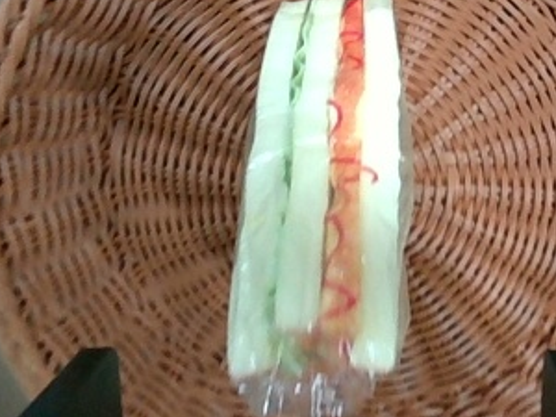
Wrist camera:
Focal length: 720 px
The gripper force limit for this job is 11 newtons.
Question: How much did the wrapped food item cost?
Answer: Can't tell from the photo.

Question: From this vantage point, how far off is the sandwich at [325, 204] in m?
Answer: 0.222

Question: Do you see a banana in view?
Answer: No, I don't see a banana.

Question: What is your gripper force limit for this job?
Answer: 11 newtons.

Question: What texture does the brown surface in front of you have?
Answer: It has a woven, wicker-like texture.

